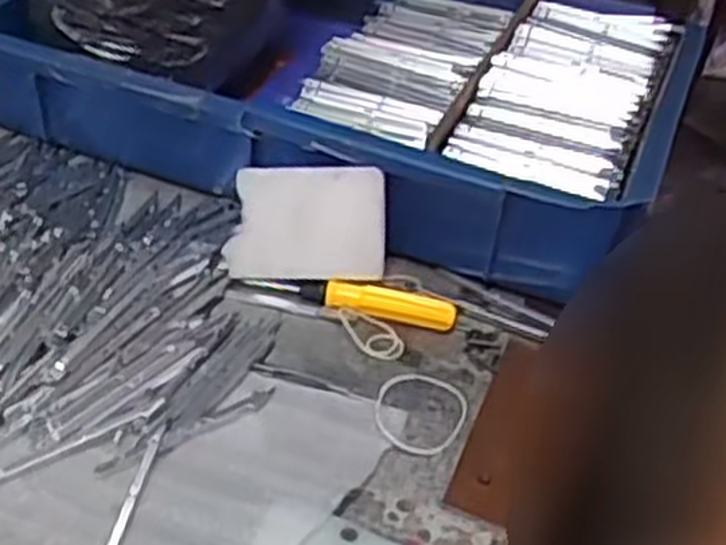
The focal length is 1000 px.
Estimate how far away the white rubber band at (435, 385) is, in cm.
48.6
